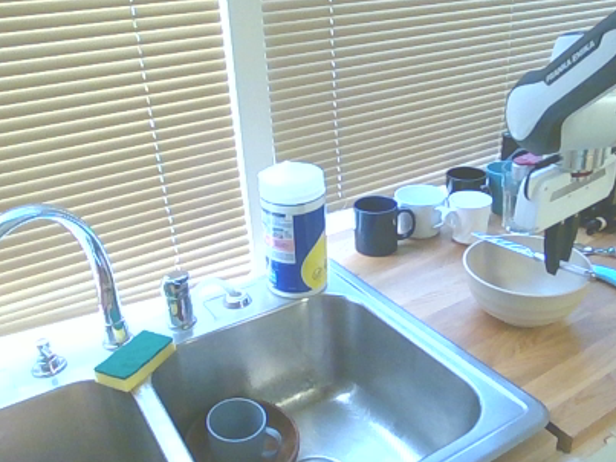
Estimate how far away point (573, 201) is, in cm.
85.4
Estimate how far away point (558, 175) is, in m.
0.81
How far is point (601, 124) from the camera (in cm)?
68.4
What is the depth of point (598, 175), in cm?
87.9
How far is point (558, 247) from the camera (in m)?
0.88
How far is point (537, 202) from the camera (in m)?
0.80
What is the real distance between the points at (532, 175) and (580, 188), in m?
0.10
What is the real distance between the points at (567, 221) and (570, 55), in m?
0.34
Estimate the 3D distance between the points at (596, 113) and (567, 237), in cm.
26.8
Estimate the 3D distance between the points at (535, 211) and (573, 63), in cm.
24.7
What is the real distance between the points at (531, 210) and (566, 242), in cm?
13.8
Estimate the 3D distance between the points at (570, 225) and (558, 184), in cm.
10.1
